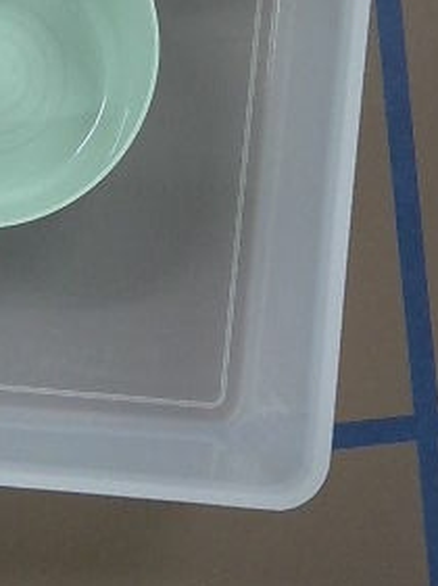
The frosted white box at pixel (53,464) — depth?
10.7 inches
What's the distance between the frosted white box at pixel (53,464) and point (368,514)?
5.9 inches
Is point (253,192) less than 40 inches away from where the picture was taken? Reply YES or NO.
YES
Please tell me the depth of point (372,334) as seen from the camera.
14.7 inches
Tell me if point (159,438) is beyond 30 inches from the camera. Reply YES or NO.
NO
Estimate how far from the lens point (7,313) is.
14.0 inches
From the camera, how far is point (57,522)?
14.1 inches
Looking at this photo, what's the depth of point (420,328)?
14.8 inches
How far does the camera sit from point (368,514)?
14.7 inches
